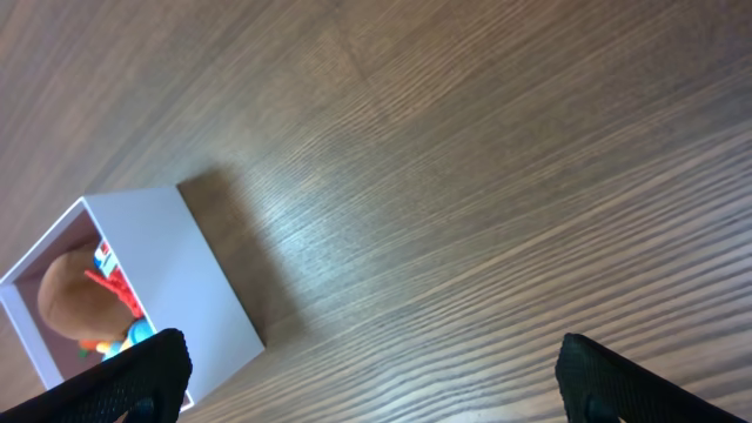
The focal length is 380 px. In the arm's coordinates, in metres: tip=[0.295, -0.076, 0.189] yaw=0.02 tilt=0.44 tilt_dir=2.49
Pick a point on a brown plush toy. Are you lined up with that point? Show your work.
Brown plush toy: at (85, 313)
Where the gripper would land: (468, 215)
Offset right in the image ≈ -0.338 m
Offset up in the image ≈ -0.103 m
Image right, in the arm's axes = (cos(yaw), sin(yaw)) = (cos(0.02), sin(0.02)) = (1.000, 0.020)
Image up, in the arm's axes = (-sin(yaw), cos(yaw)) = (-0.020, 1.000)
Move = offset right * image right + offset up * image up = -0.338 * (1.000, 0.020) + (-0.103) * (-0.020, 1.000) = (-0.336, -0.110) m
New position = tip + move = (0.295, -0.076) + (-0.336, -0.110) = (-0.041, -0.186) m
Distance to move = sqrt((-0.336)^2 + (-0.110)^2) = 0.354 m
Lined up (within 0.02 m)? 0.354 >= 0.02, so no
